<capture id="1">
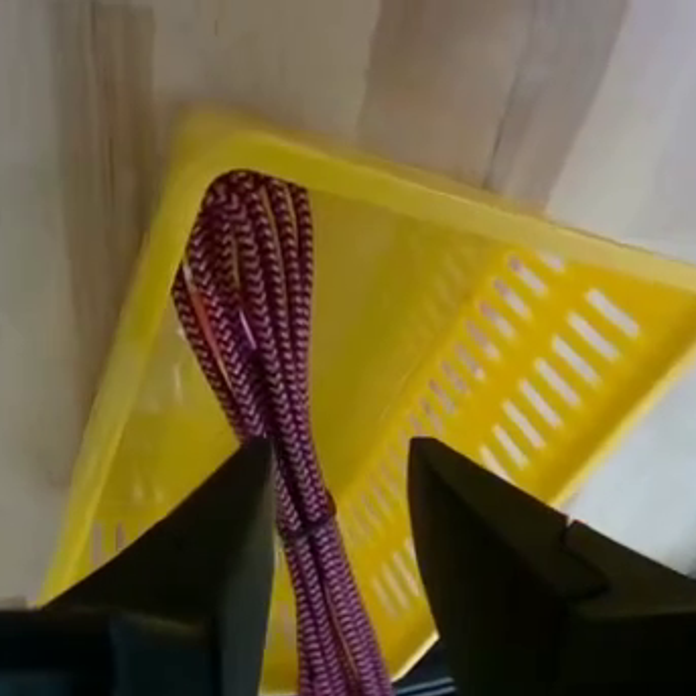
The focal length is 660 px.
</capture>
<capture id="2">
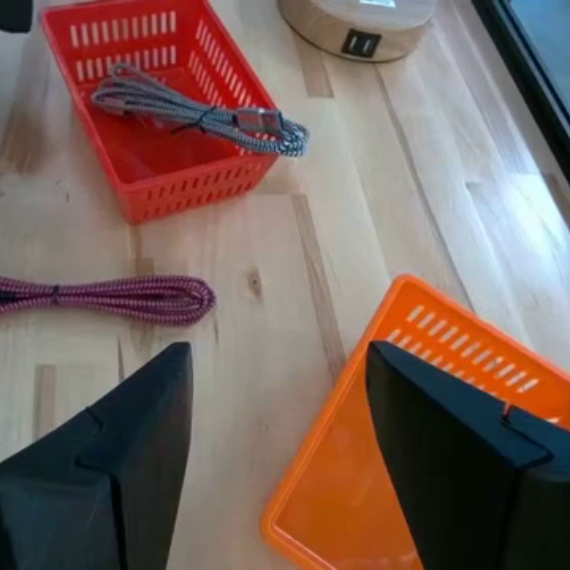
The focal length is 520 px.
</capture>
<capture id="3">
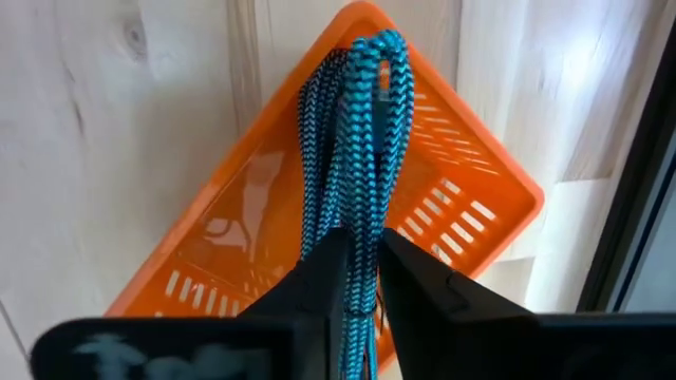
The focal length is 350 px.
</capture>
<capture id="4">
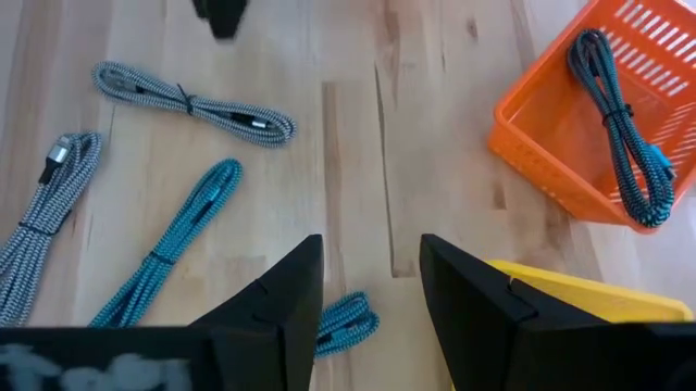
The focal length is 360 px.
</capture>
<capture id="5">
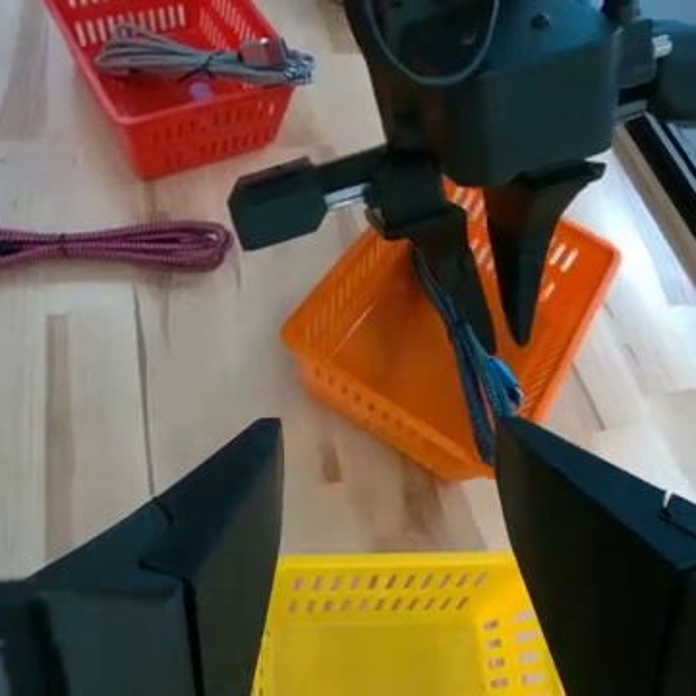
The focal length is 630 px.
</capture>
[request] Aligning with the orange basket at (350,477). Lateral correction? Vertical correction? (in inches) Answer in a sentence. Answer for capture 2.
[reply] To face the orange basket at (350,477) head-on, the hand should translate 1.9 inches to the right and 5.5 inches down.
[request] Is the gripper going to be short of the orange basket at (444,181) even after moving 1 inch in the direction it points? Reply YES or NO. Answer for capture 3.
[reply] YES.
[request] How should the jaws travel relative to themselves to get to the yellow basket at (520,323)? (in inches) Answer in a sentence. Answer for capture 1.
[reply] My fingers reach the yellow basket at (520,323) once I move 1.8 inches to the right, 0.3 inches up and 2.4 inches forward.
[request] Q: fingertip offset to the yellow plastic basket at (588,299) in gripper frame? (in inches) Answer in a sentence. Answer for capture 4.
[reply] The TCP reaches the yellow plastic basket at (588,299) after a tool-frame translation of 4.8 inches to the right, 2.6 inches down and 2.5 inches forward.
